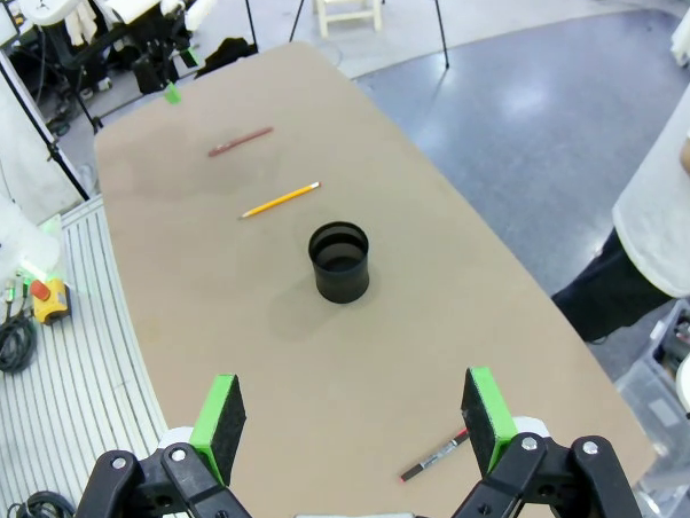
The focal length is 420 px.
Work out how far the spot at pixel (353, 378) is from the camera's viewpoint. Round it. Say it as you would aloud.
fifty-six centimetres

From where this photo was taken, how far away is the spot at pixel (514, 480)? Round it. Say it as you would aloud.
eight centimetres

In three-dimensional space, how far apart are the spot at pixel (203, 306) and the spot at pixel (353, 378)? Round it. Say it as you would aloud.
twenty-six centimetres

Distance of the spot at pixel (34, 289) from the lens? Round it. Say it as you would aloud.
seventy-two centimetres

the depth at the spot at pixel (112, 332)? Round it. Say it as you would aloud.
seventy-seven centimetres

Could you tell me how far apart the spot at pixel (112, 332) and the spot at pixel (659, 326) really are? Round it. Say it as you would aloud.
one hundred eighty-eight centimetres

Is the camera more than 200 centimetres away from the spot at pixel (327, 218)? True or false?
false

